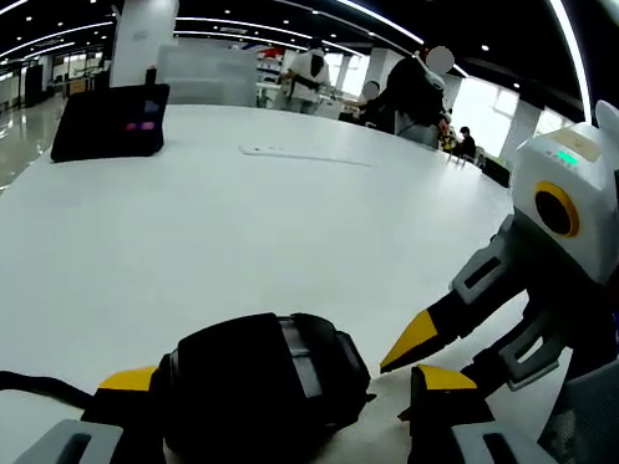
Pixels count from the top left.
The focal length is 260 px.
I want to know how far the tape measure near column 254, row 411 is from the camera. (Unit: centimeters) No need to be exact. Spell it out.
=> six centimetres
I want to know how far the surface at column 285, row 295 is from the camera. (Unit: centimeters) No need to be exact. Spell it out.
=> twenty-one centimetres
I want to know how far the surface at column 269, row 209 is from the camera. (Unit: centimeters) No need to be exact. Spell it out.
=> thirty-two centimetres
